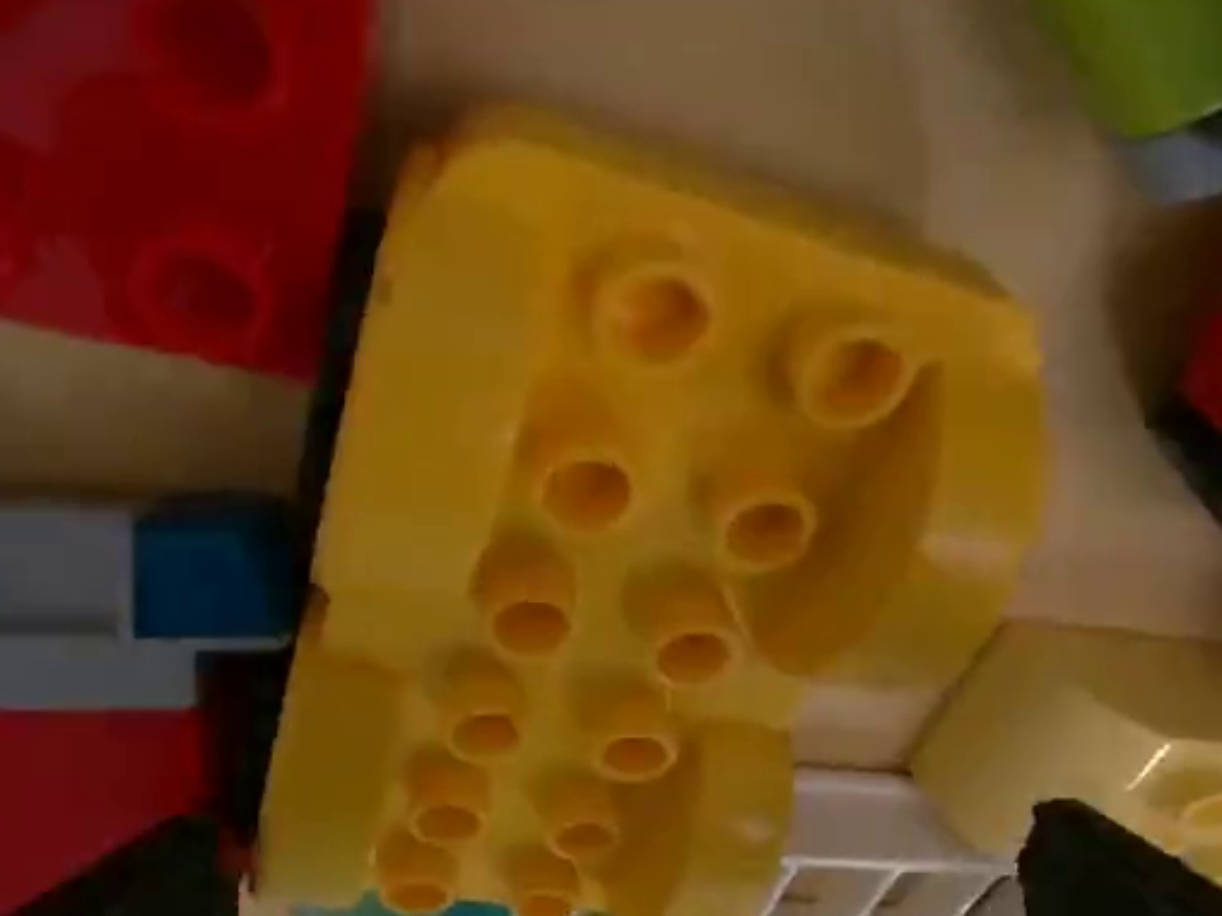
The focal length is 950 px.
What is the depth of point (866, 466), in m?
0.08
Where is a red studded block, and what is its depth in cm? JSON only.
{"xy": [92, 121], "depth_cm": 6.0}
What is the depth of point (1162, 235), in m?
0.10
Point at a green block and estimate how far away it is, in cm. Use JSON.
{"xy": [1175, 18], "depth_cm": 6.6}
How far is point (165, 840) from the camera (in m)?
0.08
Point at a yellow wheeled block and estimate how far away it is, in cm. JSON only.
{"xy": [688, 456], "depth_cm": 8.0}
